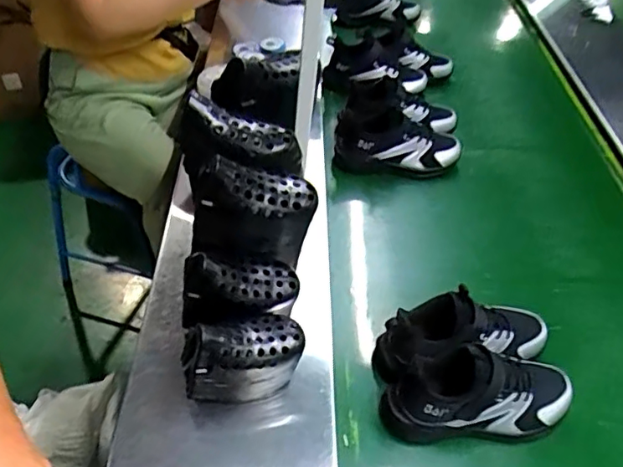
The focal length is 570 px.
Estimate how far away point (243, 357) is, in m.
0.58
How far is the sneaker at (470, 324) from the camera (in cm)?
69.3
